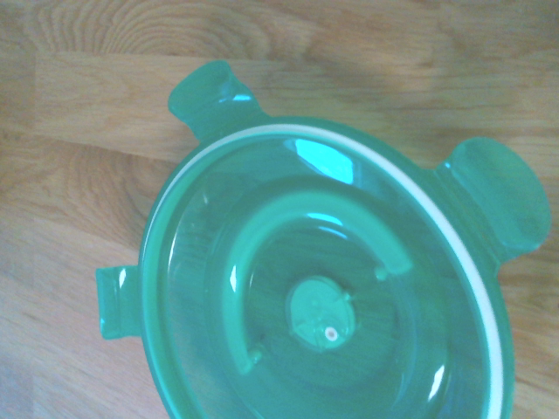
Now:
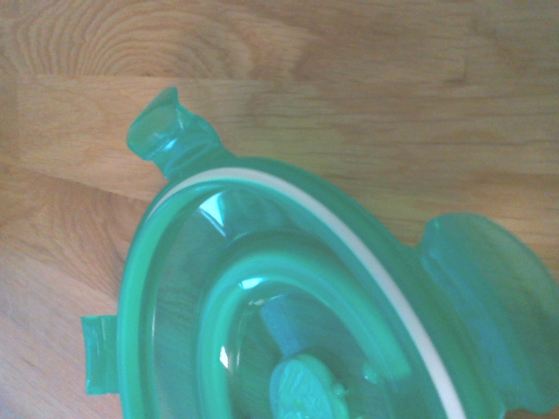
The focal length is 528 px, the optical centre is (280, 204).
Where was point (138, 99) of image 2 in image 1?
[163, 74]
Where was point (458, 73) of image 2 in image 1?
[428, 59]
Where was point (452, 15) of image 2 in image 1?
[425, 18]
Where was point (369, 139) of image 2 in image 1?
[361, 105]
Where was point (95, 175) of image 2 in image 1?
[115, 140]
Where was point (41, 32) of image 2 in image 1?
[66, 15]
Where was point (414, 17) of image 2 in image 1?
[398, 18]
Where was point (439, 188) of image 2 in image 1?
[412, 140]
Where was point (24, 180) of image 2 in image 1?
[37, 146]
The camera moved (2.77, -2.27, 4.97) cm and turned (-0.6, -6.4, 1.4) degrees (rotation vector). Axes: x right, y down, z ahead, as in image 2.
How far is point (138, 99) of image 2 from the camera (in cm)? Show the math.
Match in image 1: (163, 74)
Lens distortion: small
With the camera's turn undone = (163, 74) rotated by (0.6, 6.4, -1.4) degrees = (220, 73)
Parallax in x = 220 − 138 = 82 px
Pixels from centre = 220 − 280 = -60 px
Depth = (focal length × move right − pixels from centre × move ahead) ÷ parallax = (528 × 2.77 − (-60) × 4.97) ÷ 82 = (1462.56 − (-298.2)) ÷ 82 = 1760.76 ÷ 82 = 21.5 cm
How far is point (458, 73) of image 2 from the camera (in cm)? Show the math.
Match in image 1: (428, 59)
Lens distortion: small
With the camera's turn undone = (428, 59) rotated by (0.6, 6.4, -1.4) degrees = (491, 43)
Parallax in x = 491 − 458 = 33 px
Pixels from centre = 491 − 280 = 211 px
Depth = (focal length × move right − pixels from centre × move ahead) ÷ parallax = (528 × 2.77 − 211 × 4.97) ÷ 33 = (1462.56 − 1048.67) ÷ 33 = 413.89 ÷ 33 = 12.5 cm
